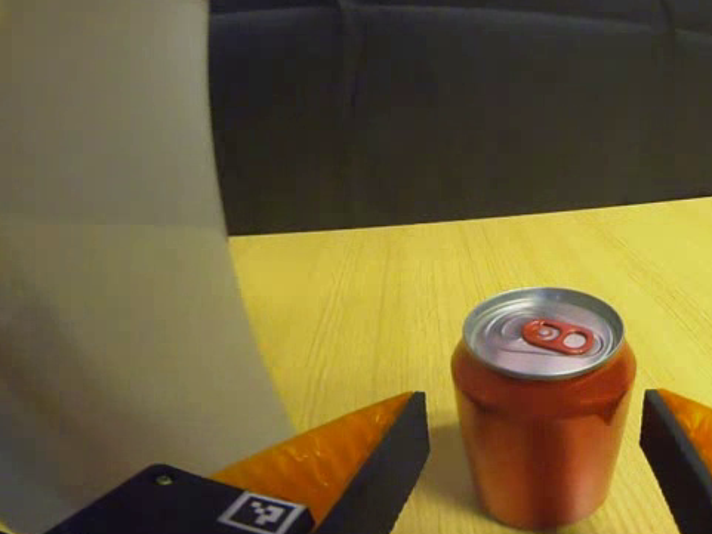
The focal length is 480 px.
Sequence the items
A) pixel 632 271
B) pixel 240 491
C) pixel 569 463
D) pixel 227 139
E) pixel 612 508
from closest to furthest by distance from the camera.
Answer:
pixel 240 491 < pixel 569 463 < pixel 612 508 < pixel 632 271 < pixel 227 139

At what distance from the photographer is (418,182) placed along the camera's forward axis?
1.565 ft

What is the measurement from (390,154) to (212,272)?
0.310 meters

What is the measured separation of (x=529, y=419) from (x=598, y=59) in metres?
0.416

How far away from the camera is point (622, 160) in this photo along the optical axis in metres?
0.441

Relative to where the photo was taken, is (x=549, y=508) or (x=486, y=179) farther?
(x=486, y=179)

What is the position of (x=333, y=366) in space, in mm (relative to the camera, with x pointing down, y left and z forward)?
(78, 19, 328)

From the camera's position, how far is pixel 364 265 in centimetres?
45.2

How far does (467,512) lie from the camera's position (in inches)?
7.85

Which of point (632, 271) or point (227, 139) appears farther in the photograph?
point (227, 139)

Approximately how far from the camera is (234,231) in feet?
1.743

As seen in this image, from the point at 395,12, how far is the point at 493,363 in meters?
0.376

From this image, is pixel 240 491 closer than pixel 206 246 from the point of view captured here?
Yes

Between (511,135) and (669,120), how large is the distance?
0.186 m

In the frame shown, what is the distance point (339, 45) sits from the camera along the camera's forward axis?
1.304 ft

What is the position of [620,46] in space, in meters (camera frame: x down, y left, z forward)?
(-0.249, -0.247, 0.364)

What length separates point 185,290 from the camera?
17.6 centimetres

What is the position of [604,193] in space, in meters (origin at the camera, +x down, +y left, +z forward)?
(-0.092, -0.274, 0.467)

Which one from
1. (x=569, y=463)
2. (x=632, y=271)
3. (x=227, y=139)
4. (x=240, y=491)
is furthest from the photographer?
(x=227, y=139)

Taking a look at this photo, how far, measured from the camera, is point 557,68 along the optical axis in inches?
15.28

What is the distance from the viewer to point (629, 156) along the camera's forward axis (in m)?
0.436

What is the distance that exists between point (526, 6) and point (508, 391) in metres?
0.398

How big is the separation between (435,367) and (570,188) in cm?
29.6
